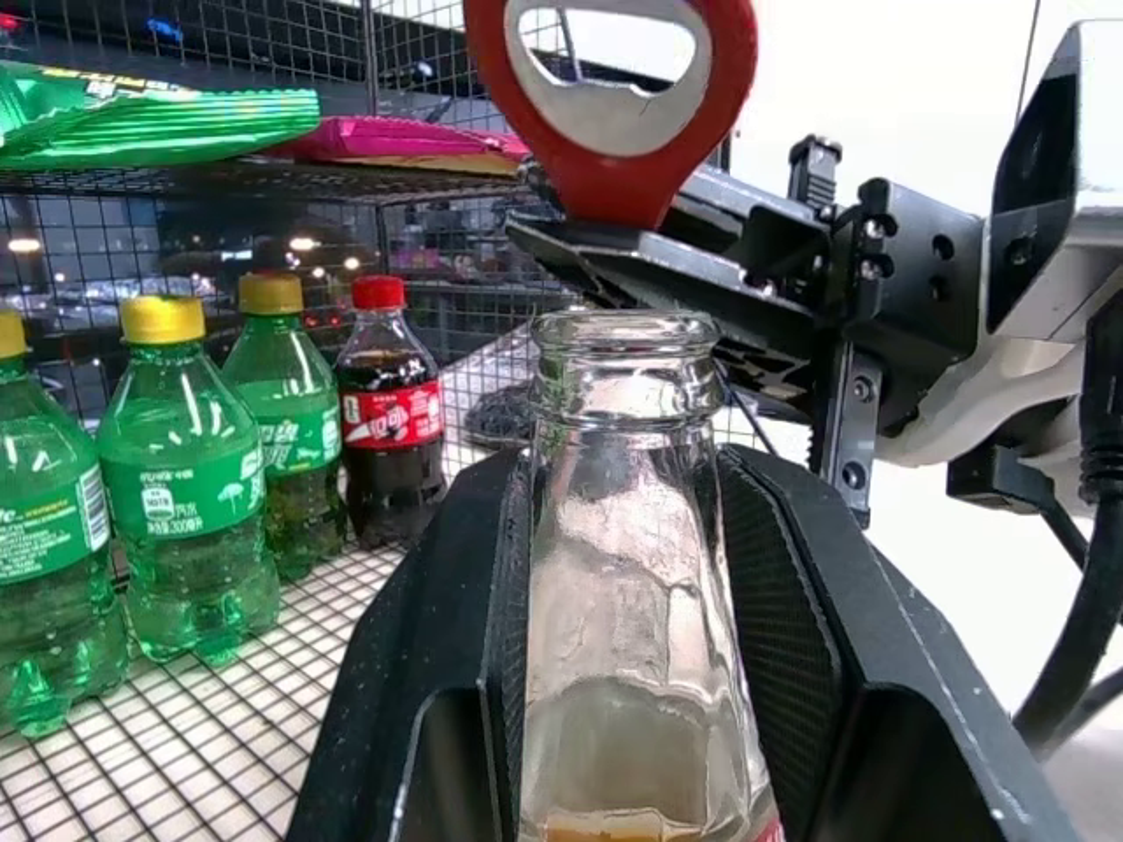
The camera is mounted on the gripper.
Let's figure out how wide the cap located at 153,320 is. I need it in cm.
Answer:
1.8
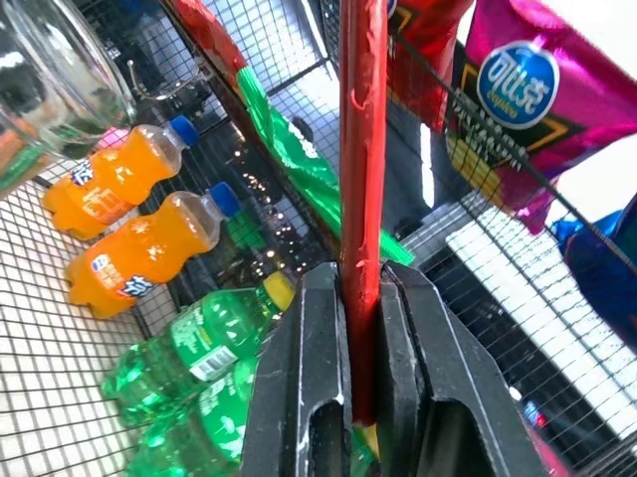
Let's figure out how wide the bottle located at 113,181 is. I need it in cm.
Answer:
6.1
